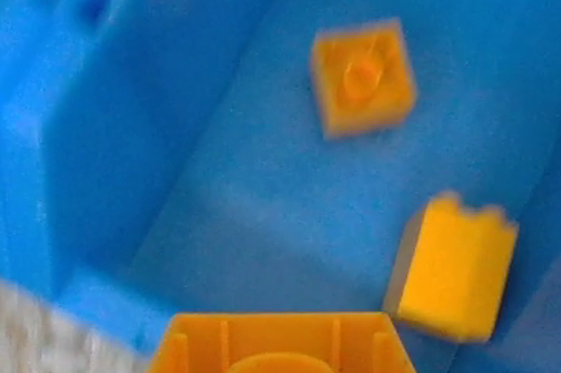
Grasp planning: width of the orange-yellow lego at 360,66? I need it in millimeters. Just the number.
36
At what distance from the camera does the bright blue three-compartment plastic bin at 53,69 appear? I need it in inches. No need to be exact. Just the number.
5
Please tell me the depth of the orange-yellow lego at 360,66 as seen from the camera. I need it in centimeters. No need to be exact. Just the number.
22
